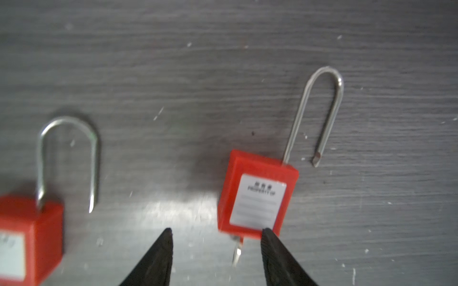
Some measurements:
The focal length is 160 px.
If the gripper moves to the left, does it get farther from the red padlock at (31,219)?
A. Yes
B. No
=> B.
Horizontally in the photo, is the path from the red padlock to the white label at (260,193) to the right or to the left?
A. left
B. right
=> B.
